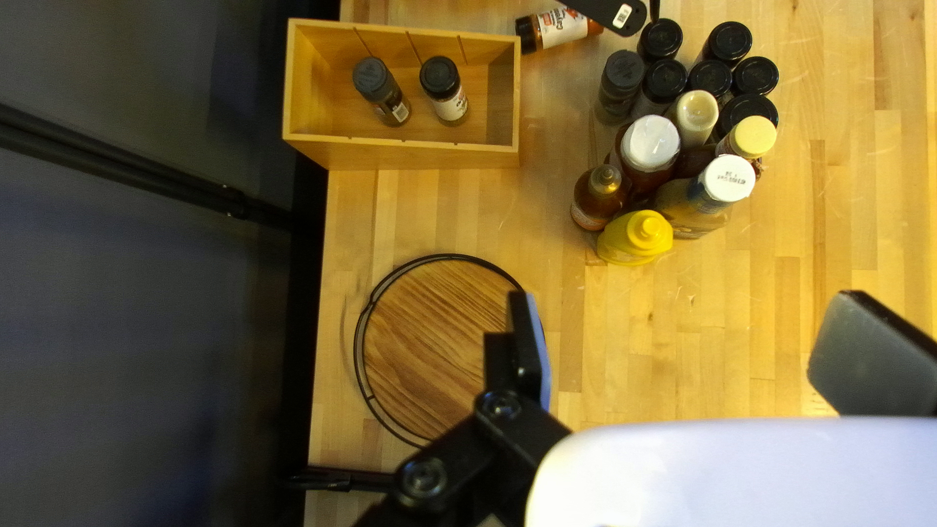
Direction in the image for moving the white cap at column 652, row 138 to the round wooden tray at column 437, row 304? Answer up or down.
down

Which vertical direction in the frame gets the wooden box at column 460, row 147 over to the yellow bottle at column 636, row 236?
down

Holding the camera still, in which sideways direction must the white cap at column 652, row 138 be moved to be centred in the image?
left

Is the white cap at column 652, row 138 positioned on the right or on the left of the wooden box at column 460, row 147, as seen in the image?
right

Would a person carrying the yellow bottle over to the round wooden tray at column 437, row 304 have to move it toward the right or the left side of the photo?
left

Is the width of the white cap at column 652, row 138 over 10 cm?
No

